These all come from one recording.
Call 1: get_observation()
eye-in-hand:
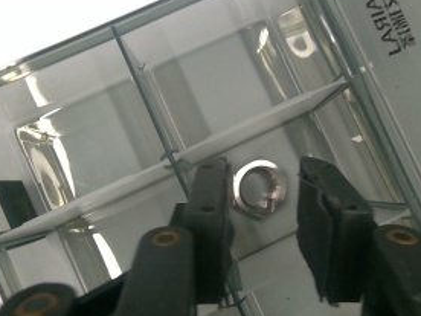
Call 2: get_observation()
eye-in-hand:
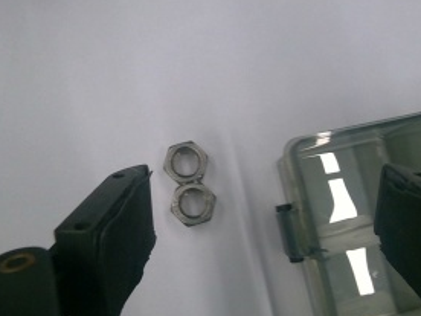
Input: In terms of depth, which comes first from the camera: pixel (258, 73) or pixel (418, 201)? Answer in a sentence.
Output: Checking pixel (258, 73) against pixel (418, 201), the one with less depth is pixel (418, 201).
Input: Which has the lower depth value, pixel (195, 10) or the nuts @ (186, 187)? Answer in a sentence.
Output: Looking at pixel (195, 10) and the nuts @ (186, 187), the camera sits closer to the nuts @ (186, 187).
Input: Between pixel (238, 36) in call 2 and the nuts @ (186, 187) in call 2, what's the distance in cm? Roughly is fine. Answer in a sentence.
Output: The actual distance between pixel (238, 36) in call 2 and the nuts @ (186, 187) in call 2 is close to 9 centimeters.
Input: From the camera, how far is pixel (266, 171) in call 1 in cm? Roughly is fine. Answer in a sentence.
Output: The distance between the lens and pixel (266, 171) in call 1 is 14 centimeters.
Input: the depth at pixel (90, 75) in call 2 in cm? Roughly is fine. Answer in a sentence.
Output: The picture puts pixel (90, 75) in call 2 at a depth of 18 centimeters.
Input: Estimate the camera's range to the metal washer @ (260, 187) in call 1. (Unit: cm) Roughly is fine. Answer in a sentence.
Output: Relative to the camera, the metal washer @ (260, 187) in call 1 sits at a depth of 14 centimeters.
